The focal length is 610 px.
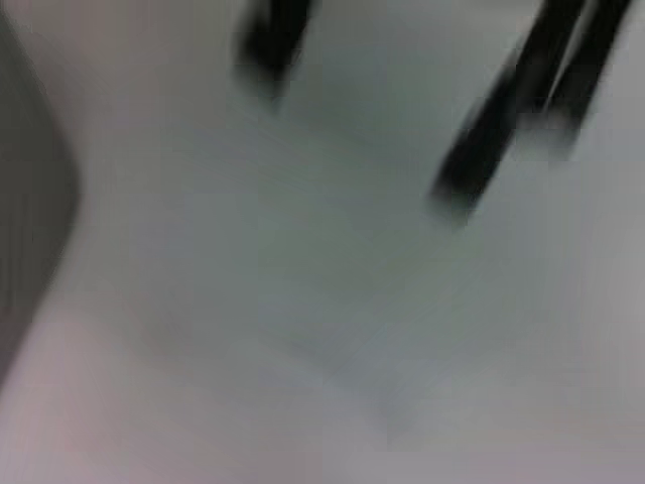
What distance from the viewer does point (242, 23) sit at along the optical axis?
1.122 feet

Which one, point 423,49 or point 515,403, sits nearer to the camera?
point 515,403

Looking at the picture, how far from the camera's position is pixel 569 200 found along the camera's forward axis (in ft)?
1.079

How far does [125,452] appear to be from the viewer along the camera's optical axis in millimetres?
262

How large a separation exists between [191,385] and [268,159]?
119 mm

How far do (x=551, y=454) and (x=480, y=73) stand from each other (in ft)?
0.673

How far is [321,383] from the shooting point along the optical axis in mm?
282

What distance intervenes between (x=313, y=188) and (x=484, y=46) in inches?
5.35

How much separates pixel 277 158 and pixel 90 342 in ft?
0.416

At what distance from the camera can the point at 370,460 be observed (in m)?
0.273

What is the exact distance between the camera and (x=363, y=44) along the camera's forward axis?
1.139 feet

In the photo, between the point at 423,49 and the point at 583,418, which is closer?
the point at 583,418

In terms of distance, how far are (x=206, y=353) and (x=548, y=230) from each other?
0.185m

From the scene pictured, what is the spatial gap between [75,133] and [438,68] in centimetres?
19.8

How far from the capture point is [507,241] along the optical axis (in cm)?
31.7

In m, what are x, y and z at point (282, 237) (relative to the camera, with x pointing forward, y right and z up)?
(0.304, -0.016, 0.004)

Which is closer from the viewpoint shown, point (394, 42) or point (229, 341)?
point (229, 341)

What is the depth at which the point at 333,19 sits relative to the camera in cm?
35.0

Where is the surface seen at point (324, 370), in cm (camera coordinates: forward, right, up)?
(28.4, 0.4, -5.8)

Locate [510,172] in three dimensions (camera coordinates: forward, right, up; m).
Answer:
(0.330, 0.104, 0.039)

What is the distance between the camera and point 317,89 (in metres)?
0.335
